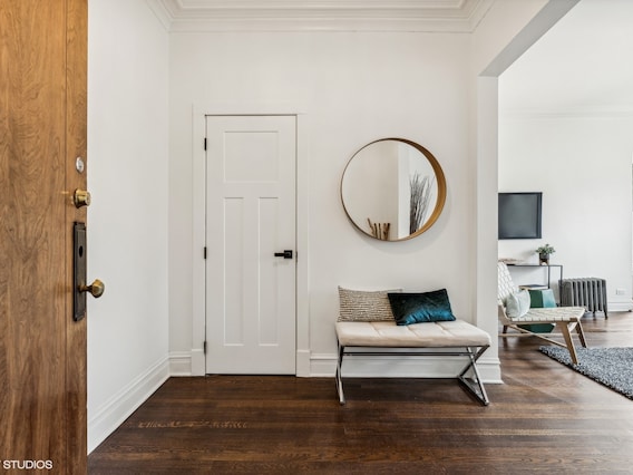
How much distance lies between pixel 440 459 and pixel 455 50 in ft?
9.22

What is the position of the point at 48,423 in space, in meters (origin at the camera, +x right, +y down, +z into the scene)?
(-0.70, 0.48, 0.93)

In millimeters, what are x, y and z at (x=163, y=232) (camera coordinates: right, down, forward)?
(-1163, -38, 2691)

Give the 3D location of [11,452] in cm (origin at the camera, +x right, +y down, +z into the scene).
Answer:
(-70, 49, 81)

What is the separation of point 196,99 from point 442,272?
7.79 ft

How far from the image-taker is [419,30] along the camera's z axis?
279cm

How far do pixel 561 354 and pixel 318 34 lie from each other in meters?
3.46

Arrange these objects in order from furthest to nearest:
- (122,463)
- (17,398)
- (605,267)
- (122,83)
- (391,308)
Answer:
(605,267) → (391,308) → (122,83) → (122,463) → (17,398)

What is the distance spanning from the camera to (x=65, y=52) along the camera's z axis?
1.00 meters

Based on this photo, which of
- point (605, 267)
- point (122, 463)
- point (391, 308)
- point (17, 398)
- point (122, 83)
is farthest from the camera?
point (605, 267)

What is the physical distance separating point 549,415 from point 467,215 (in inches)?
56.3

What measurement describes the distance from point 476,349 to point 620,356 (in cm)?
149

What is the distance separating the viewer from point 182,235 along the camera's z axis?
2789 millimetres

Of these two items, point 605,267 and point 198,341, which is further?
point 605,267

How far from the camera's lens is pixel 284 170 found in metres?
2.78

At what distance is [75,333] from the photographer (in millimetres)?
1042

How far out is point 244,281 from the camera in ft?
9.14

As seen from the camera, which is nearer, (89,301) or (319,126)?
(89,301)

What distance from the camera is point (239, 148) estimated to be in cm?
279

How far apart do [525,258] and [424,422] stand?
384 centimetres

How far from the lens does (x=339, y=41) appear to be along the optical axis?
2793 millimetres

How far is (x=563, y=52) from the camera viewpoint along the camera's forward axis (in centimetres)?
338

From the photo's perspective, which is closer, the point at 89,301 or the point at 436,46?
the point at 89,301
